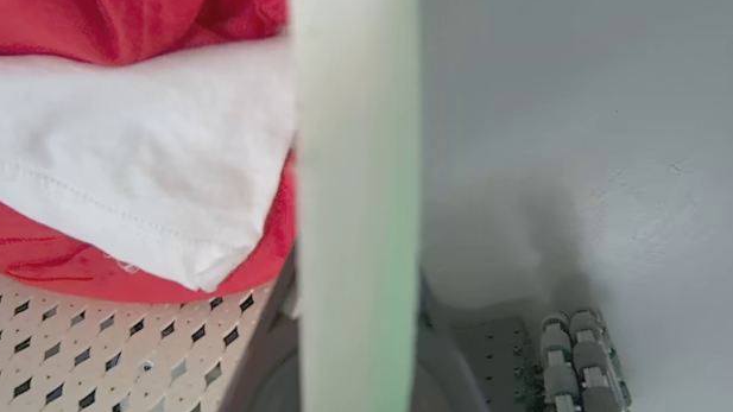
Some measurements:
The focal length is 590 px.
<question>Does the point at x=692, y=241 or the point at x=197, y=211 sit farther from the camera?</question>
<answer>point at x=692, y=241</answer>
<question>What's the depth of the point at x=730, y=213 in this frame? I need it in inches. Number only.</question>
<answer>16</answer>
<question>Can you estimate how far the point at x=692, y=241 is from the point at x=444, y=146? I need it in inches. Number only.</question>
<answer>7</answer>
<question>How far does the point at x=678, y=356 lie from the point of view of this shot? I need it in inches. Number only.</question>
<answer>18</answer>
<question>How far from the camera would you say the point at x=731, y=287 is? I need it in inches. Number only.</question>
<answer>17</answer>
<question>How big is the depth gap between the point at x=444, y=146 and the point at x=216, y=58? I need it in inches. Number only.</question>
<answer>9</answer>
